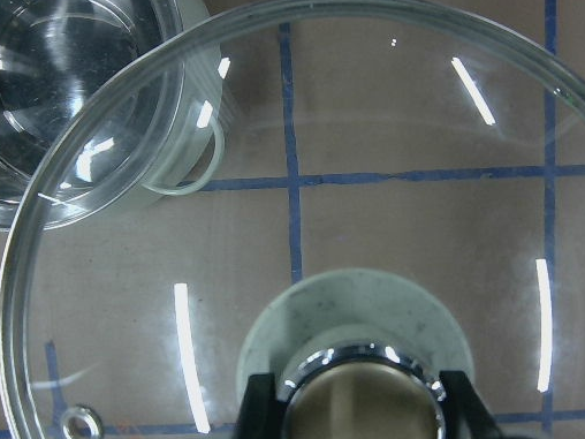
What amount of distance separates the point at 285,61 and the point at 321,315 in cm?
37.1

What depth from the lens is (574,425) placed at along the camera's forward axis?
507 mm

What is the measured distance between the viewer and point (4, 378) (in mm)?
190

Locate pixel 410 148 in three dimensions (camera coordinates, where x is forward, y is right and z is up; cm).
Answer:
(48.2, 10.8, 6.5)

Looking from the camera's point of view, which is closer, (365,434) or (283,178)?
(365,434)

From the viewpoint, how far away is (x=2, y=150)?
0.47 m

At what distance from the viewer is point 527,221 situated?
483 mm

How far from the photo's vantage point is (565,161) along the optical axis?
0.47m

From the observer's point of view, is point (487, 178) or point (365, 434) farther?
point (487, 178)

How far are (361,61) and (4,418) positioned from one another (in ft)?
1.61

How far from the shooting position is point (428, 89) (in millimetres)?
463

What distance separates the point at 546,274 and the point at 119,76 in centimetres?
43.5

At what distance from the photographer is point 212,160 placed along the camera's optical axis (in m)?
0.44

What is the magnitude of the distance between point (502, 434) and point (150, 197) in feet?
1.18

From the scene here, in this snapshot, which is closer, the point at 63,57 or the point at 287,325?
the point at 287,325

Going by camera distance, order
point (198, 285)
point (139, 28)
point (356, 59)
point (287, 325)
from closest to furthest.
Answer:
point (287, 325) → point (139, 28) → point (356, 59) → point (198, 285)

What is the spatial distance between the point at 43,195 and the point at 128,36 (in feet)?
1.00

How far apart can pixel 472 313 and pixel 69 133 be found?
416 mm

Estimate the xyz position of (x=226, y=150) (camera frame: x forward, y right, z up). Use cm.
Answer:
(49.4, -6.1, 6.4)

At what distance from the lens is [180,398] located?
1.736 ft

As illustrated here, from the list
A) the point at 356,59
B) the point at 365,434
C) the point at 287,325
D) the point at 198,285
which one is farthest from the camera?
the point at 198,285

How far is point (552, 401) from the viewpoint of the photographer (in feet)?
1.66

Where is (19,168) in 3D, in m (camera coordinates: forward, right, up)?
(0.467, -0.234, 0.044)
